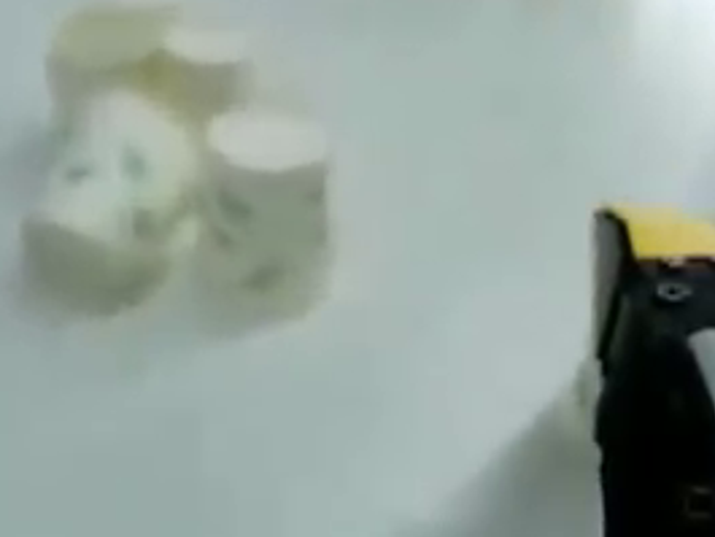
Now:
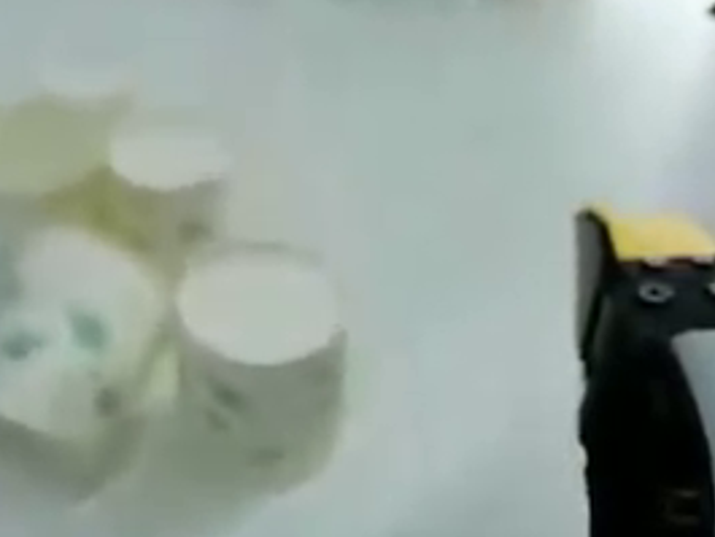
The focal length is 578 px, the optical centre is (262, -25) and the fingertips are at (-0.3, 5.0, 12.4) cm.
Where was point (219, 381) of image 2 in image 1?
[232, 197]
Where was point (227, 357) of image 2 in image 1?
[241, 167]
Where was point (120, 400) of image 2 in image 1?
[152, 225]
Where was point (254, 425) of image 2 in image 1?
[258, 240]
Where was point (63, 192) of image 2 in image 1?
[122, 66]
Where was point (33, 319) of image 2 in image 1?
[89, 154]
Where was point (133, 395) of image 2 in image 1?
[164, 230]
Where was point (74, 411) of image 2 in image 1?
[115, 227]
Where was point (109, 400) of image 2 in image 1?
[144, 222]
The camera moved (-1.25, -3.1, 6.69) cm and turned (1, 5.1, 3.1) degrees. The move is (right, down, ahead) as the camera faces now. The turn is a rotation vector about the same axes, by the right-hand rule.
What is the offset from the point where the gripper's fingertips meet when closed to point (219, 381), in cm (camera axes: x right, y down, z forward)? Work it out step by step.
In image 1: (232, 197)
Lens distortion: too large to triangulate
Depth by eye ≈ 13.5 cm
Right of the camera ≈ -1.2 cm
Down from the camera ≈ 11.6 cm
From the fingertips = (right, down, depth) - fingertips = (-1.2, 11.6, 13.5) - (-0.3, 5.0, 12.4) = (-0.9, 6.6, 1.1) cm
Between the fingers? no
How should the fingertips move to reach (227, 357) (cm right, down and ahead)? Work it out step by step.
In image 1: (241, 167)
Lens distortion: too large to triangulate
Depth by eye ≈ 13.3 cm
Right of the camera ≈ -1.0 cm
Down from the camera ≈ 10.5 cm
From the fingertips = (right, down, depth) - fingertips = (-1.0, 10.5, 13.3) - (-0.3, 5.0, 12.4) = (-0.7, 5.5, 0.9) cm
Between the fingers? no
